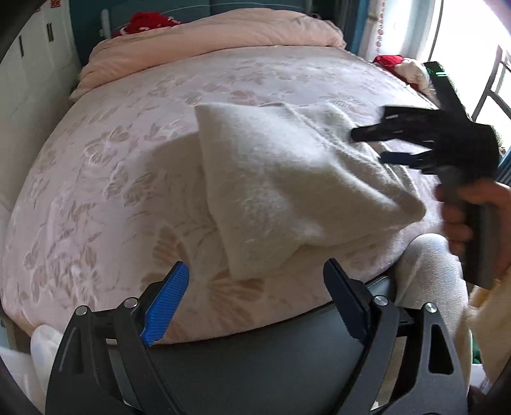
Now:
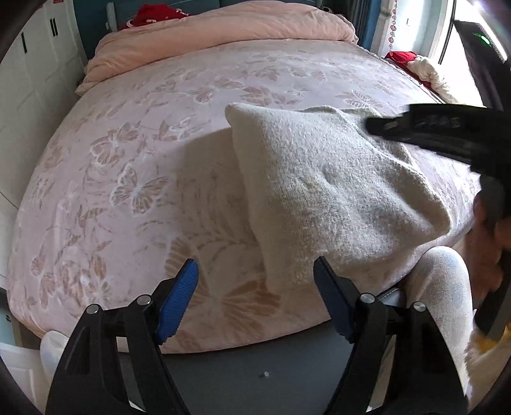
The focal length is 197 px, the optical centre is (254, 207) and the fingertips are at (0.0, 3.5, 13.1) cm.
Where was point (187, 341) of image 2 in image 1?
[174, 329]
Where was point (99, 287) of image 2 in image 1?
[89, 276]
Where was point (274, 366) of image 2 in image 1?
[265, 358]
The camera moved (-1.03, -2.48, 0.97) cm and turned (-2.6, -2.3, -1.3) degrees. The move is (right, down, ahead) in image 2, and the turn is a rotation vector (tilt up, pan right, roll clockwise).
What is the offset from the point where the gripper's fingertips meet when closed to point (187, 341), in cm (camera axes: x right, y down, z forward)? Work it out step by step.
Same point in image 1: (174, 329)
Lens distortion: too large to triangulate
Depth ≈ 17.0 cm
Right of the camera ≈ -7.3 cm
Down from the camera ≈ 14.6 cm
From the fingertips = (right, down, depth) − fingertips = (-7.3, 14.6, 17.0) − (0.0, 3.5, 13.1) = (-7.3, 11.1, 3.9) cm
Between the fingers? no
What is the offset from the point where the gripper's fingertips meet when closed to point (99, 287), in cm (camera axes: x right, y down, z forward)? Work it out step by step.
Same point in image 1: (89, 276)
Lens distortion: too large to triangulate
Depth ≈ 17.8 cm
Right of the camera ≈ -19.7 cm
Down from the camera ≈ 10.2 cm
From the fingertips = (right, down, depth) − fingertips = (-19.7, 10.2, 17.8) − (0.0, 3.5, 13.1) = (-19.7, 6.7, 4.7) cm
Between the fingers? no
